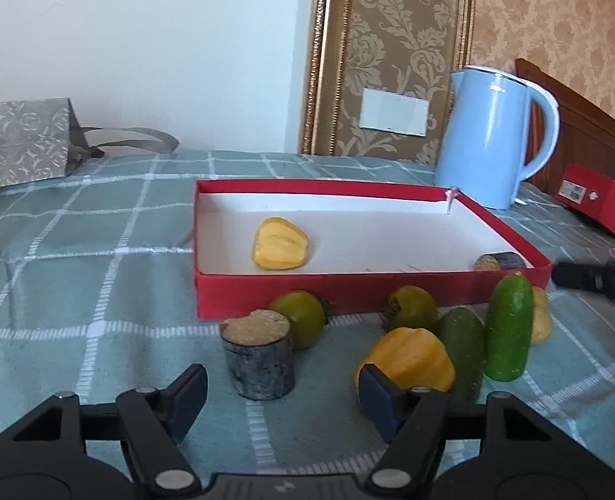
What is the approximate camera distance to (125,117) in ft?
2.319

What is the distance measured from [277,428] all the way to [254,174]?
0.429 meters

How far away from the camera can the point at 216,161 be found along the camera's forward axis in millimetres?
580

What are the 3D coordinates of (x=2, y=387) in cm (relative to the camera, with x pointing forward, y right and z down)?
(14.1, -16.8, 7.2)

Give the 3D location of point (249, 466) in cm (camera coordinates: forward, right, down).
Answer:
(13.9, -2.4, 9.3)

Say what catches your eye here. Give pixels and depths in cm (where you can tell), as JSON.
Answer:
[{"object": "red box", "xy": [613, 206]}, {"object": "dark cane stub", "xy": [497, 261], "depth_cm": 28.5}, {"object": "blue kettle", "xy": [490, 137], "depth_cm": 54.4}, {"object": "red tray", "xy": [337, 295], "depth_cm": 23.6}, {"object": "checked green cloth", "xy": [41, 300], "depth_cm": 21.1}, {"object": "darker green fruit", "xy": [463, 349], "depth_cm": 18.5}]

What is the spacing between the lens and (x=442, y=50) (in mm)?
764

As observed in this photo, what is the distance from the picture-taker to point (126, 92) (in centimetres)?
68.5

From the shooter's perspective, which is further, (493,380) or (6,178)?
(6,178)

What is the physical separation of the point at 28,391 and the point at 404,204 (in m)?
0.420

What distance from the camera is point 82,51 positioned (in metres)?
0.607

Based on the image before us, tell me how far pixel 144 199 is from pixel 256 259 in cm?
20.7

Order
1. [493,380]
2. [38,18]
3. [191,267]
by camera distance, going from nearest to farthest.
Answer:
[493,380], [191,267], [38,18]

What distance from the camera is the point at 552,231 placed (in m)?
0.538

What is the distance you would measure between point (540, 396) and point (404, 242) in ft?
0.682

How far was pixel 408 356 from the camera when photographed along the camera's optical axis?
0.549 ft

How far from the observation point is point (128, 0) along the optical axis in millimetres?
592

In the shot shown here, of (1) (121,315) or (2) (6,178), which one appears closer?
(1) (121,315)
